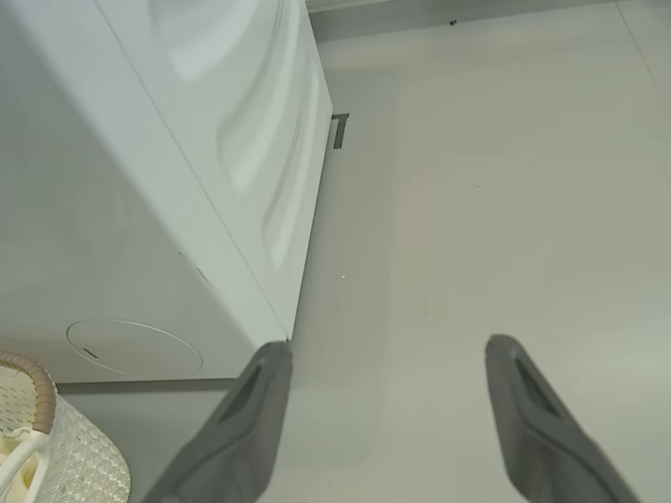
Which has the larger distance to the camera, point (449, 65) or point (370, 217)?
Point (449, 65).
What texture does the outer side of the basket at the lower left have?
A woven texture
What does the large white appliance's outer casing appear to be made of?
It appears to be made of painted metal.
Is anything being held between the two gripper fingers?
No, nothing is held.
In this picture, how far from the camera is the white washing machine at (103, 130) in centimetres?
25.3 centimetres.
